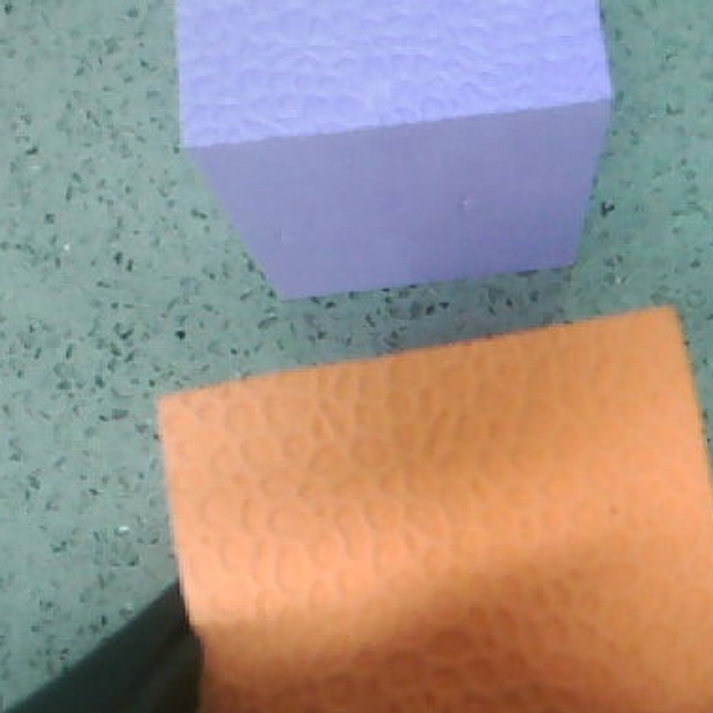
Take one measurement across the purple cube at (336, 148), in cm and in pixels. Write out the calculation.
Physical span ≈ 6.0 cm
Edge pixels: (186, 148), (602, 148)
Apparent span = 602 − 186 = 416 px
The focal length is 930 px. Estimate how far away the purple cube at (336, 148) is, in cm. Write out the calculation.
Distance from the camera = focal length × physical span / apparent span = 930 × 6.0 / 416 = 13.4 cm
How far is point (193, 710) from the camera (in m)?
0.093
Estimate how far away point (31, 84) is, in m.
0.198
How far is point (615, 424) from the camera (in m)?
0.099
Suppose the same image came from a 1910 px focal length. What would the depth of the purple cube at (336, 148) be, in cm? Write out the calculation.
Distance from the camera = focal length × physical span / apparent span = 1910 × 6.0 / 416 = 27.5 cm
